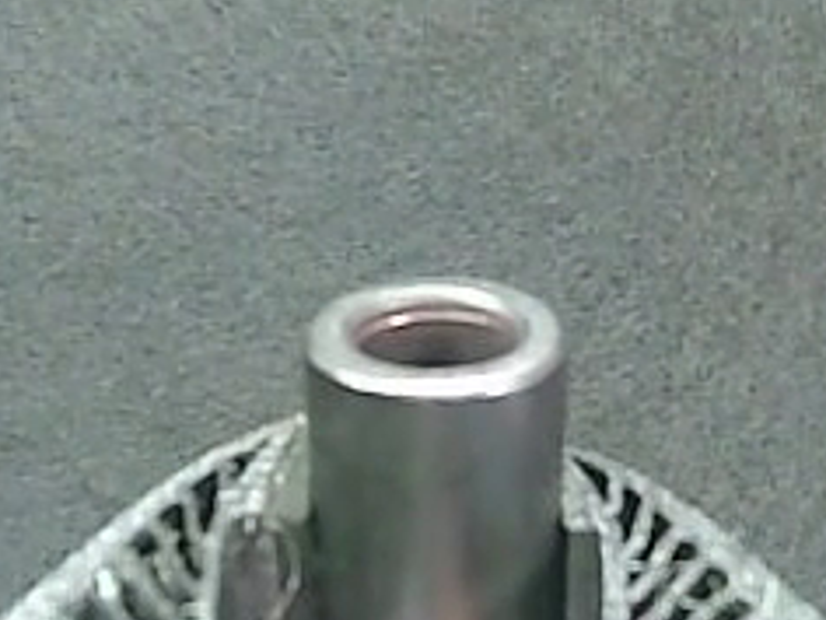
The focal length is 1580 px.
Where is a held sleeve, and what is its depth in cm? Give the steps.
Position in the image: (435, 453)
Opposite edges: (313, 546), (558, 546)
Size in pixels = 558 - 313 = 245 px
Actual size ≈ 1.9 cm
Depth = focal length × actual size / size in pixels = 1580 × 1.9 / 245 = 12.3 cm
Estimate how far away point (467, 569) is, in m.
0.119
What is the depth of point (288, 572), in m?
0.121
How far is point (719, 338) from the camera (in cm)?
26.3
